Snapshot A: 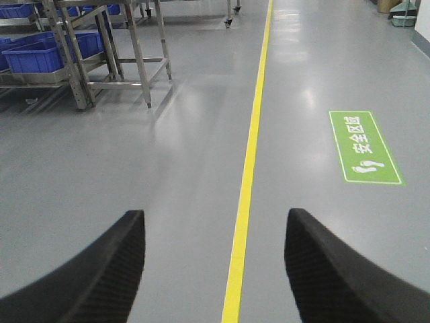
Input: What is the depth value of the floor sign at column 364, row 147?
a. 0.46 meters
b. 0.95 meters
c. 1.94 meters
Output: c.
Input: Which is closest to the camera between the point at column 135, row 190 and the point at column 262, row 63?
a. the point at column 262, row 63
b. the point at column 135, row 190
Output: b.
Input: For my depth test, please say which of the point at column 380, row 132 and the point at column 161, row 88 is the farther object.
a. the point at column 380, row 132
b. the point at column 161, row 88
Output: b.
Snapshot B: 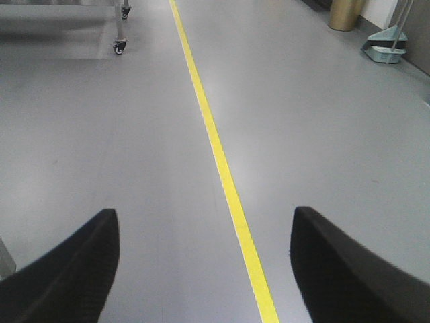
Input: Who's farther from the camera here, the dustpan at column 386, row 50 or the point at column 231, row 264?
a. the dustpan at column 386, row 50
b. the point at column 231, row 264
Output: a.
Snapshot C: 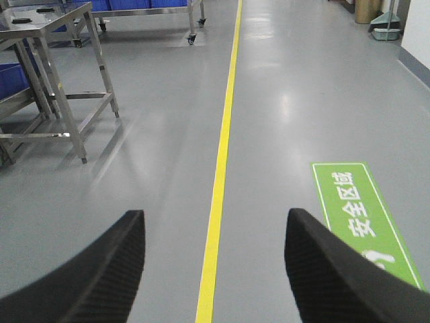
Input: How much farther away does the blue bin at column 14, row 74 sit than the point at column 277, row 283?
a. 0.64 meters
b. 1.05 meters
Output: b.
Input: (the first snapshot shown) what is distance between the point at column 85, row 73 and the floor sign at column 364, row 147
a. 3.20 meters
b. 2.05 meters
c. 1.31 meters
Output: b.
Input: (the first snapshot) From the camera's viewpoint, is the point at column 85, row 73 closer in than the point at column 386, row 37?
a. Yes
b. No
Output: a.
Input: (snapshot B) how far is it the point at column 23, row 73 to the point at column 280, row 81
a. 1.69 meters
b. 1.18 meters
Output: a.
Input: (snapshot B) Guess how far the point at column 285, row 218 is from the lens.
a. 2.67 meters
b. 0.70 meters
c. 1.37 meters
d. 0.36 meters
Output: c.
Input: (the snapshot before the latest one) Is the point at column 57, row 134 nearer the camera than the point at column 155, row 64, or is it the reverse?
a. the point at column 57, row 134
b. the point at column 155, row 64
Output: a.
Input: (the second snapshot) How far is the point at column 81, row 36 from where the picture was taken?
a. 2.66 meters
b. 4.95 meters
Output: a.
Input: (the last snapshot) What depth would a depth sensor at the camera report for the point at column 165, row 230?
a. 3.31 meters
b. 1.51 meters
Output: b.
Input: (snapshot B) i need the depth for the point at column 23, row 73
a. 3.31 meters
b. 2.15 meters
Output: b.
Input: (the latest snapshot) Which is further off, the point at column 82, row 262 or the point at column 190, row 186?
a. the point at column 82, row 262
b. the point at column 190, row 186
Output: b.
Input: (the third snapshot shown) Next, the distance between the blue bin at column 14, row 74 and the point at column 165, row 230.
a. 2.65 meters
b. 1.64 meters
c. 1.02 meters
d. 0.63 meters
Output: b.
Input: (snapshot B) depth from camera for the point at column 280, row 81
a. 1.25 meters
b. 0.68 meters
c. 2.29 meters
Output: c.
